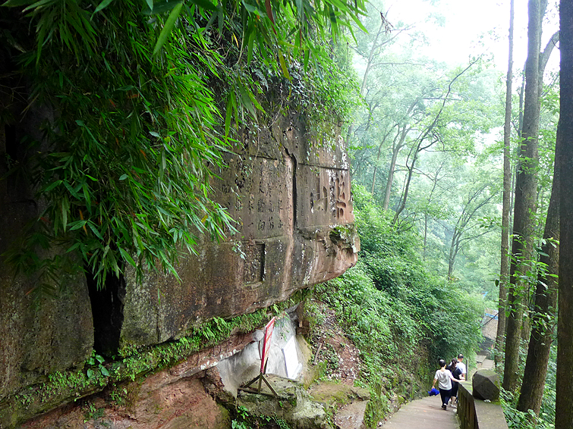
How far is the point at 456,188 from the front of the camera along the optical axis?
2459cm

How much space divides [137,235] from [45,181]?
561mm

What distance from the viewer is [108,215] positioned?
88.9 inches

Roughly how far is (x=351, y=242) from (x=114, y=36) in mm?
4862

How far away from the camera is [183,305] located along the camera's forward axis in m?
3.54

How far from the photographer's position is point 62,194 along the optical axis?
1.99 meters

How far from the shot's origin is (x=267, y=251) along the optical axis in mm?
4424

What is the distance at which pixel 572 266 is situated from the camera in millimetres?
4234

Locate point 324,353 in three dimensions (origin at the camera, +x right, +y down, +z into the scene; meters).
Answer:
(0.79, 2.88, 7.72)

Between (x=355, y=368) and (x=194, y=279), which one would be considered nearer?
(x=194, y=279)

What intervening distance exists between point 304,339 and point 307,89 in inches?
196

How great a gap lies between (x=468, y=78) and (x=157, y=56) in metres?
19.4

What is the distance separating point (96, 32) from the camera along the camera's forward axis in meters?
1.98

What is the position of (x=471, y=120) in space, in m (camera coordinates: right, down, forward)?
(8.19, -4.17, 16.36)

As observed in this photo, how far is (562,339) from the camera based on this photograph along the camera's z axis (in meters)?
4.23

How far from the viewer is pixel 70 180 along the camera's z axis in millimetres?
2041

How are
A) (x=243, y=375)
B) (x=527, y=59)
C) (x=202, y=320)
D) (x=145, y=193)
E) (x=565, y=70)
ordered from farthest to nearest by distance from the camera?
1. (x=527, y=59)
2. (x=243, y=375)
3. (x=565, y=70)
4. (x=202, y=320)
5. (x=145, y=193)

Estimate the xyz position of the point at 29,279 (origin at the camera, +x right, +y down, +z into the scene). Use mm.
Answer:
(-1675, 423, 2474)

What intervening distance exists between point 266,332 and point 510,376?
5541 millimetres

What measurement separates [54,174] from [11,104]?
2.20 feet

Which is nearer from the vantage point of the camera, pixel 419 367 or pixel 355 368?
pixel 355 368

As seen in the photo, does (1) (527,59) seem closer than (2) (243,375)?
No

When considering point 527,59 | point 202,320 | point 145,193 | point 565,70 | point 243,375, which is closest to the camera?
point 145,193
